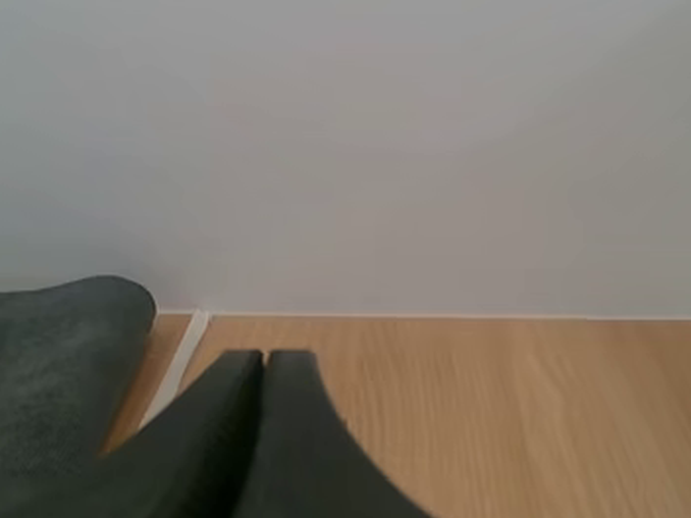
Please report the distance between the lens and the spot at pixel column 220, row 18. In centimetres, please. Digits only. 43.6
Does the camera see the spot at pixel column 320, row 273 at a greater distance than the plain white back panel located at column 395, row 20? Yes.
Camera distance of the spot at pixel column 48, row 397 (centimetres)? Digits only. 38.6
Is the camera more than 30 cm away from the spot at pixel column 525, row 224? Yes.
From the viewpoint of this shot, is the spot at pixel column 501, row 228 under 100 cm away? Yes.
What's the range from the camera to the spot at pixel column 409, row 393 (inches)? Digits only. 17.1
